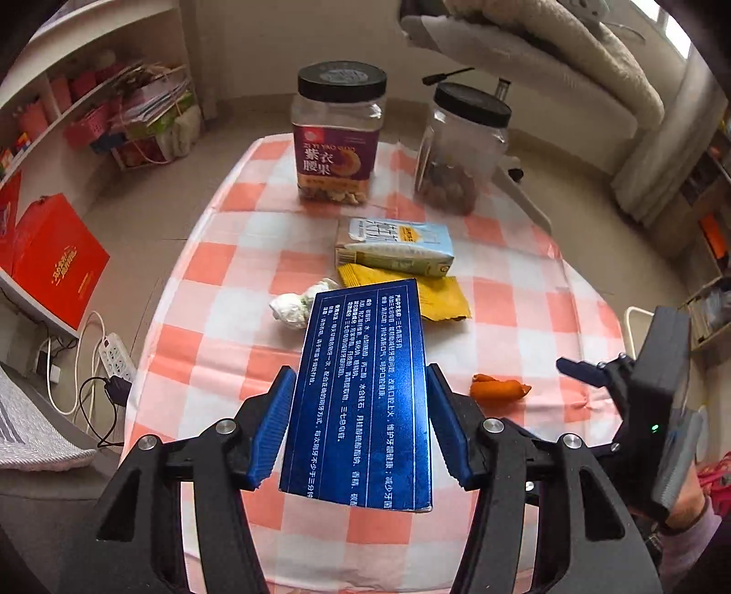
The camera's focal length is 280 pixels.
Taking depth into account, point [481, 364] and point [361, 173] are 24.5 cm apart.
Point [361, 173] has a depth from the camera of 29.8 cm.
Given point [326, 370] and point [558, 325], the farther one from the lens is point [558, 325].
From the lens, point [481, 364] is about 25.9 cm away.
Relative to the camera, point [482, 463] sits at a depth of 6.2 cm.
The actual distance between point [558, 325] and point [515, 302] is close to 7.0 cm.
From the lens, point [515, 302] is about 29.6 cm away.
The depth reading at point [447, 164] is 29.3 cm.
